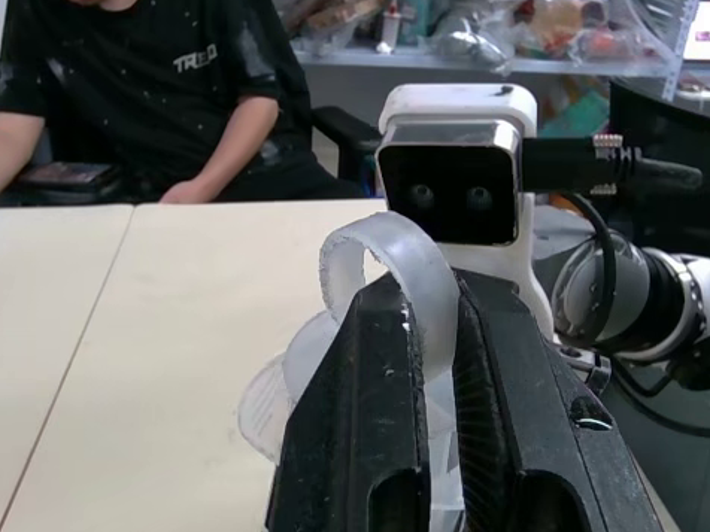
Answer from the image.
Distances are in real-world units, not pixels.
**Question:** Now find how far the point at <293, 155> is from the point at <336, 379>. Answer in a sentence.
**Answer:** The distance of the point at <336, 379> from the point at <293, 155> is about 43.2 inches.

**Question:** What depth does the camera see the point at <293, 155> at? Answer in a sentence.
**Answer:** Measured from the camera, the point at <293, 155> is 44.9 inches away.

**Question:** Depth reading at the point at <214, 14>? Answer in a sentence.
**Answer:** The depth of the point at <214, 14> is 39.4 inches.

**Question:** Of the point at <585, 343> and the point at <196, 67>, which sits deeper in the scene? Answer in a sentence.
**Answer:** Between the point at <585, 343> and the point at <196, 67>, the object deeper in the scene is the point at <196, 67>.

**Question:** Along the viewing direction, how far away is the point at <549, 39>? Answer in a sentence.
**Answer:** From the lens, the point at <549, 39> is about 55.9 inches away.

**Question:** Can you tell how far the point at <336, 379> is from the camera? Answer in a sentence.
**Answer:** From the lens, the point at <336, 379> is about 2.8 inches away.

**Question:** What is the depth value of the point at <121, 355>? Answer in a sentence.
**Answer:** The point at <121, 355> sits 17.4 inches from the camera.

